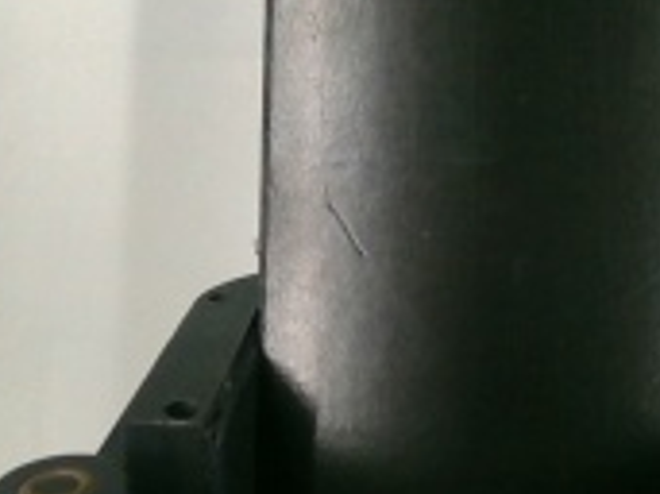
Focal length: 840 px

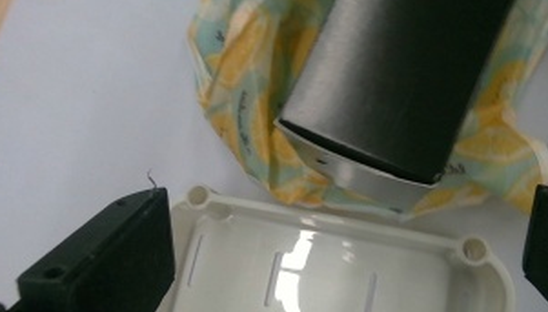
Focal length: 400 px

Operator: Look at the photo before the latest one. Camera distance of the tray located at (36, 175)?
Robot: Approx. 180 mm
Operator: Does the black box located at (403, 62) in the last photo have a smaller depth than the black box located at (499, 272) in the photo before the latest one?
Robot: No
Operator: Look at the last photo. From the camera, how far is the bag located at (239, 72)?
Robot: Approx. 220 mm
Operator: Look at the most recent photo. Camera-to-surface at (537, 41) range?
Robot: Approx. 204 mm
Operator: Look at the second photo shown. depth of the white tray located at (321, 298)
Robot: Approx. 242 mm
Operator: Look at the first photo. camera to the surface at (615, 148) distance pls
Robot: Approx. 82 mm
